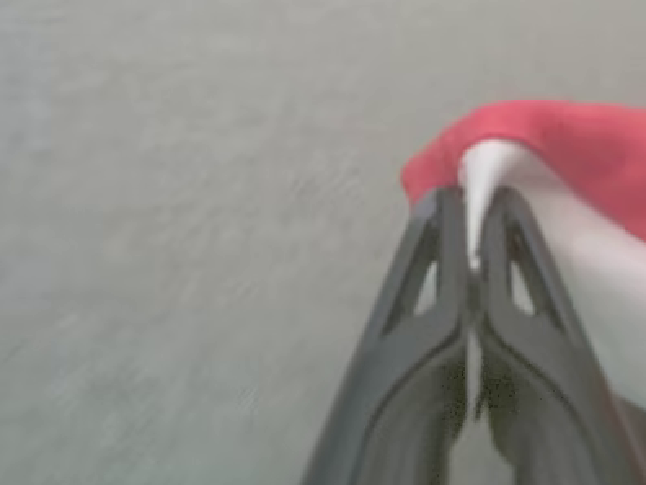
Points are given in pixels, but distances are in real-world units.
distance from the point at (201, 108) to the point at (376, 59) ... 0.060 m
camera range gap the point at (115, 102) over the point at (307, 348) ... 0.048 m
camera proximity the point at (201, 108) vs the point at (640, 26) ... The point at (201, 108)
how much farther the point at (376, 59) is than the point at (110, 257) ... 0.068 m
the point at (294, 286) distance from lens ... 0.179 m
distance from the point at (294, 286) to the point at (307, 348) ... 0.016 m
Euclidean the point at (640, 26)–the point at (110, 257) ... 0.225 m
